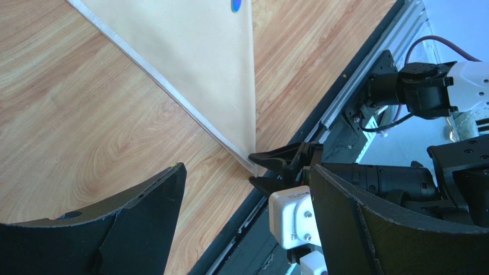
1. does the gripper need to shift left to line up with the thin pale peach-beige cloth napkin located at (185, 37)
Yes
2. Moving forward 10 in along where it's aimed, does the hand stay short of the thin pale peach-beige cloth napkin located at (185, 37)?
No
